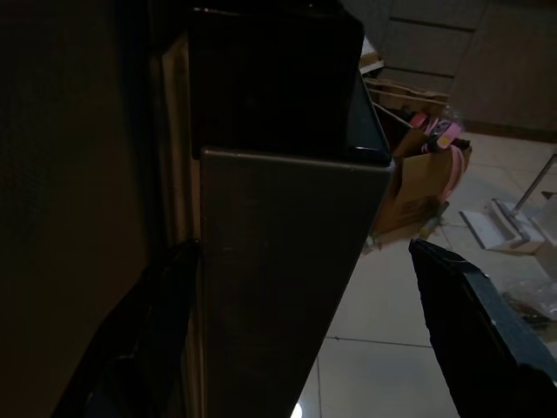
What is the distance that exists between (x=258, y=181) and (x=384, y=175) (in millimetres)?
33

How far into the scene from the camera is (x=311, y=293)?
0.412ft

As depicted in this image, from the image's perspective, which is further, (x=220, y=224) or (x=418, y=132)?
(x=418, y=132)

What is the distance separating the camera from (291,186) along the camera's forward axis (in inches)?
3.40

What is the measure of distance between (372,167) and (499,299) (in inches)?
1.61

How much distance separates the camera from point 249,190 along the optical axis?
0.282ft

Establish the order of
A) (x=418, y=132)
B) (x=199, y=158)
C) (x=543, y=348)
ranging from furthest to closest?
(x=418, y=132), (x=199, y=158), (x=543, y=348)

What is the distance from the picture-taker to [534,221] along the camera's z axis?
1118 millimetres

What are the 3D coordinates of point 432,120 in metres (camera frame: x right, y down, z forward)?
(0.434, -0.251, 1.017)

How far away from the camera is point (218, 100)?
0.248 feet

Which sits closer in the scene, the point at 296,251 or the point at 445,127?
the point at 296,251

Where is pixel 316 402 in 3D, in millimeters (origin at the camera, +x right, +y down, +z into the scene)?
(80, 451, 813)

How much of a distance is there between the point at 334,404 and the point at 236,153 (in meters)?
0.883

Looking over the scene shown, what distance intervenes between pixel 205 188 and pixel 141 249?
0.112ft

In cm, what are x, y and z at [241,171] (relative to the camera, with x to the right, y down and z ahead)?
(-0.9, -0.8, 8.3)

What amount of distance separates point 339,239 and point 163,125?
0.196 feet

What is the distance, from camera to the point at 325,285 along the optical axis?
0.123 metres

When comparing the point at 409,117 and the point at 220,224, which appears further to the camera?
the point at 409,117

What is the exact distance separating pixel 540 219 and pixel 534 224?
0.072 feet

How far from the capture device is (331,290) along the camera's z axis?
0.125 m

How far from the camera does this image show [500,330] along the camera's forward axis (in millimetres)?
68

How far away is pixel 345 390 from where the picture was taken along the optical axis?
0.836 metres

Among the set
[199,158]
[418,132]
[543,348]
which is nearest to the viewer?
[543,348]
